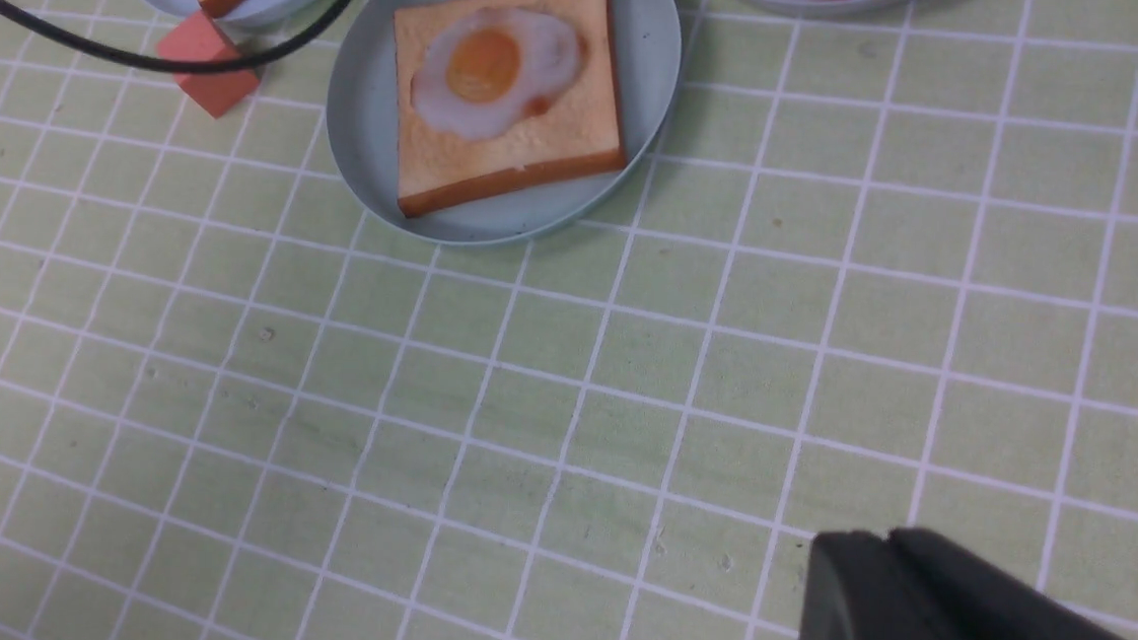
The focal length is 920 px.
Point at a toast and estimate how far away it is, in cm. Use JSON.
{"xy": [563, 143], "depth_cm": 44.0}
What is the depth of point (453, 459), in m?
0.430
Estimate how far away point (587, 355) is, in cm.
42.6
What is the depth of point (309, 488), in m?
0.448
